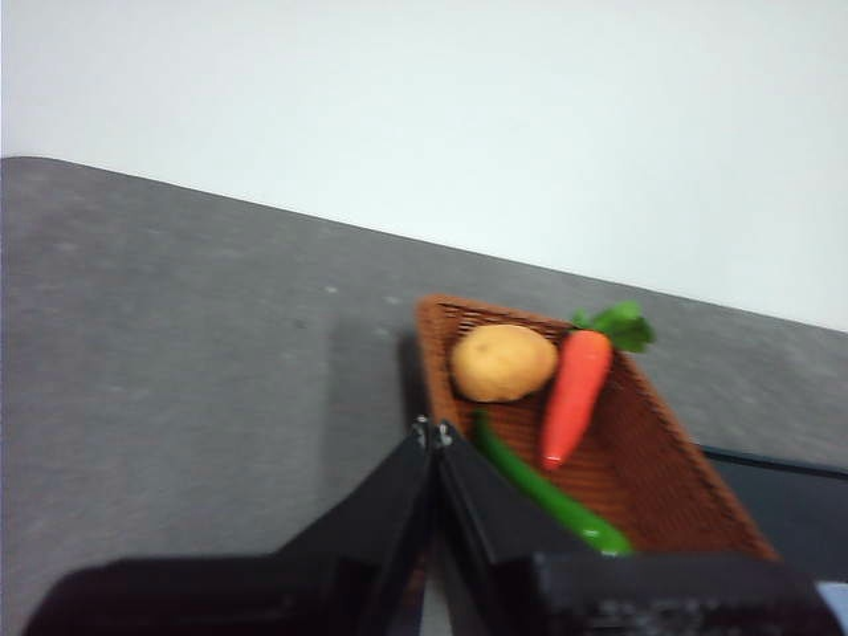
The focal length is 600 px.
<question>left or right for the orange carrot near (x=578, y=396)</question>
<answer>right</answer>
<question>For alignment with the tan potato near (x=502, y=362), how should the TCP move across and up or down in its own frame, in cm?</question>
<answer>right 5.2cm, down 12.0cm</answer>
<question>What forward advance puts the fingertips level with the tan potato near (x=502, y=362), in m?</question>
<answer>0.302m</answer>
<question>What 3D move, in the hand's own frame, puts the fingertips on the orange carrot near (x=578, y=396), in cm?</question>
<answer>right 11.1cm, down 14.7cm, forward 29.9cm</answer>
